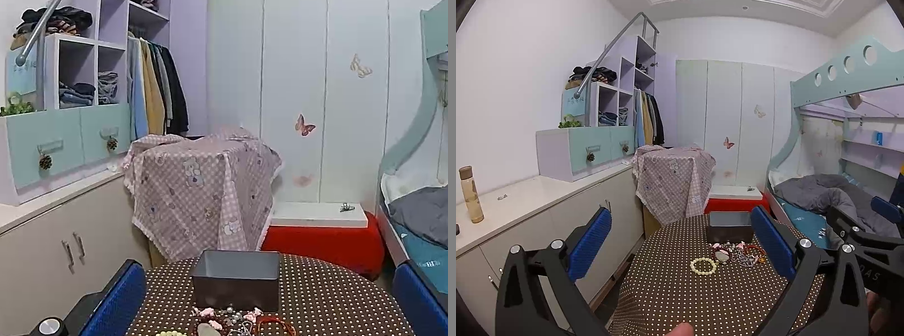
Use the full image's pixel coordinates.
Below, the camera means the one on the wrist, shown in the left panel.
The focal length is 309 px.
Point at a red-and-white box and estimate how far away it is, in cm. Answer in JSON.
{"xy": [321, 233], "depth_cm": 165.5}
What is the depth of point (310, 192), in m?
1.971
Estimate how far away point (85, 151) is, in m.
1.095
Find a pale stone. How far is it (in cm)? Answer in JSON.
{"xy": [207, 332], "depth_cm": 41.8}
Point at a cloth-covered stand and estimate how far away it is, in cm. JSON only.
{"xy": [200, 190], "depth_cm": 126.8}
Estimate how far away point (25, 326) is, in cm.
63.2
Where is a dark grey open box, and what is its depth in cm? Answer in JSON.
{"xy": [236, 280], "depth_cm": 46.7}
